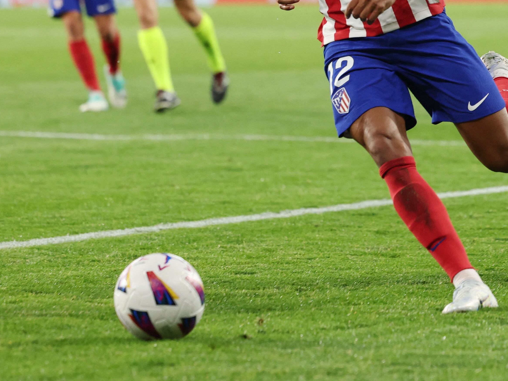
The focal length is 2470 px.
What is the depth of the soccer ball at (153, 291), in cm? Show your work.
Edge pixels: (113, 297), (204, 296)
True size ≈ 25.2 cm
Size in the image = sqrt((204 - 113)^2 + (297 - 296)^2) = 91 px
Depth = focal length * true size / size in the image = 2470 * 25.2 / 91 = 684.0 cm
